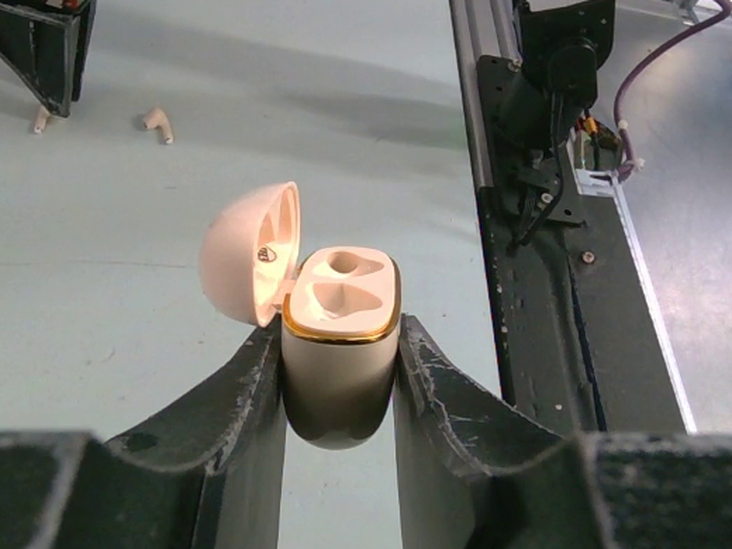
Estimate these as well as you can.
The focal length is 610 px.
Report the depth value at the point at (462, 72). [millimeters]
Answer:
574
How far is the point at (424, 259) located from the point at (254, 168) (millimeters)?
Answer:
145
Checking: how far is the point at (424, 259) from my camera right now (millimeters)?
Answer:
441
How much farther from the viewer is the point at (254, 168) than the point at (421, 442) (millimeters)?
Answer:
369
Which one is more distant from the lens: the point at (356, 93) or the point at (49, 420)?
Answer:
point at (356, 93)
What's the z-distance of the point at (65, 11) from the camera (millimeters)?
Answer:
374
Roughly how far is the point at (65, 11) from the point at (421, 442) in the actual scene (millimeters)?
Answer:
399
